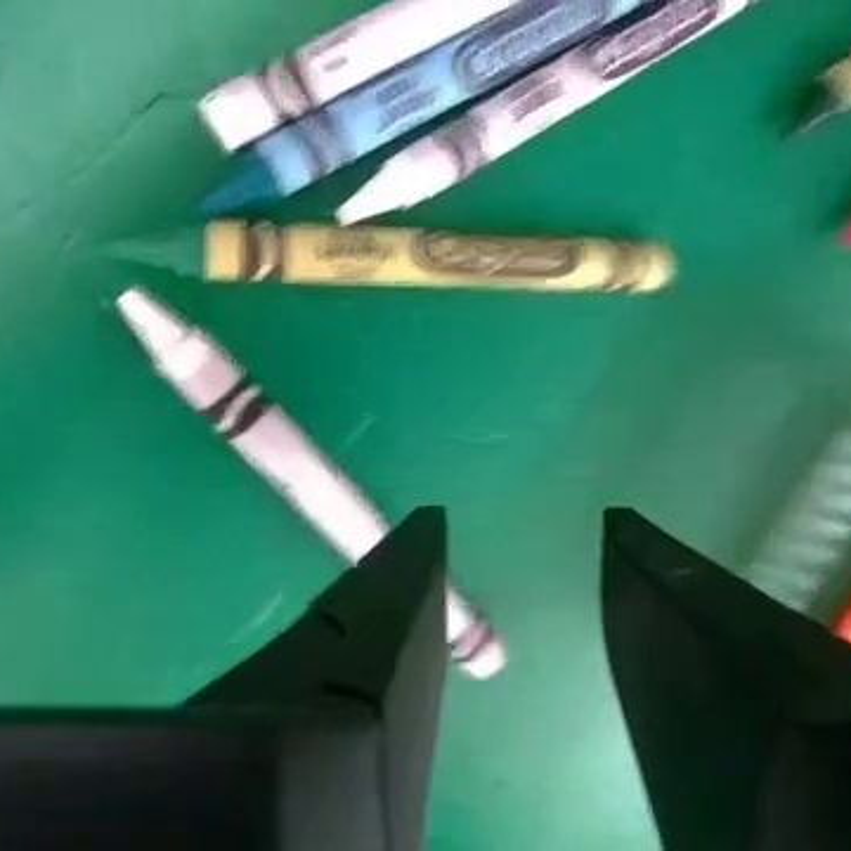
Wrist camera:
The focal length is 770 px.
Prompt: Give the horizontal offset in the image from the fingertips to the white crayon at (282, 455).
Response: 0.041 meters left, approximately.

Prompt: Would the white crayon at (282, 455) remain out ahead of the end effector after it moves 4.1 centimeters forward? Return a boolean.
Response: false

